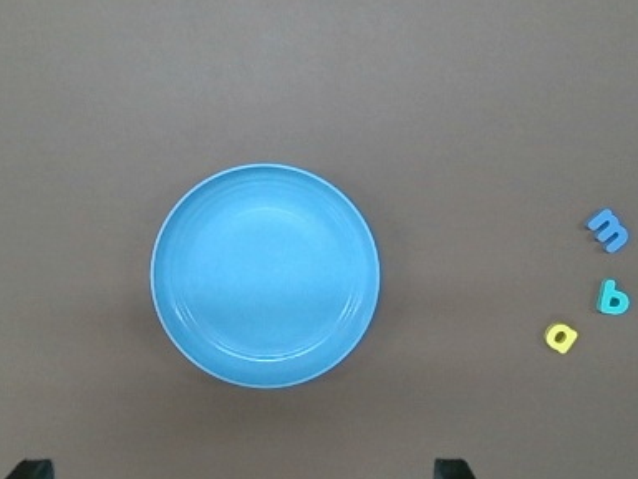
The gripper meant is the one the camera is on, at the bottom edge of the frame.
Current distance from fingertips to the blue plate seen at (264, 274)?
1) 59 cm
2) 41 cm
2
